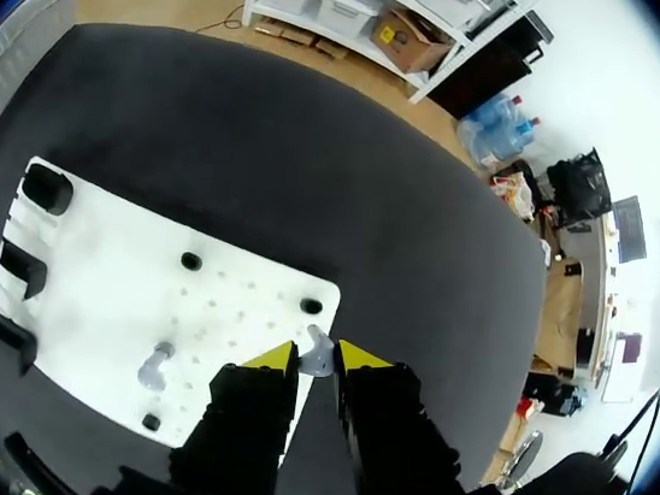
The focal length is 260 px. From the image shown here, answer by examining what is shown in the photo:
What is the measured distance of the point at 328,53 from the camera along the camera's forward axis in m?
1.170

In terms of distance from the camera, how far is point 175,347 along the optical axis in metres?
0.130

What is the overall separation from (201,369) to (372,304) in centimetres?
13.1

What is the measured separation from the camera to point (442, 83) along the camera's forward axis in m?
1.232

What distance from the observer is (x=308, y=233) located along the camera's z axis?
17.8 cm

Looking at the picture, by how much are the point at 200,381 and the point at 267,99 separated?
21.7 cm

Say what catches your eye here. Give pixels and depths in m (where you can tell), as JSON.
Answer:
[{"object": "white pegboard", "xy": [245, 272], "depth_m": 0.154}, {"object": "small lilac earbud", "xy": [314, 347]}]

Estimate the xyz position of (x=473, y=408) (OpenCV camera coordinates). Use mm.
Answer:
(173, 191, 222)

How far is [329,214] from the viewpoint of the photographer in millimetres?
186

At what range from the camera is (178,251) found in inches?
5.51

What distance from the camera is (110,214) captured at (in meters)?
0.123

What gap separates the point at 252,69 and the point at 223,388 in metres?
0.237

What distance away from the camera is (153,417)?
0.112m

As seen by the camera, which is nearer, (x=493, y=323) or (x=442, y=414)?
(x=442, y=414)

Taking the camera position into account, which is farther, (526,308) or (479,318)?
(526,308)

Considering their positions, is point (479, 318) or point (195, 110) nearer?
point (195, 110)

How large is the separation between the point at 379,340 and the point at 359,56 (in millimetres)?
1661

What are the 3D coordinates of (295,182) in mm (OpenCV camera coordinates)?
(-25, -47, 180)
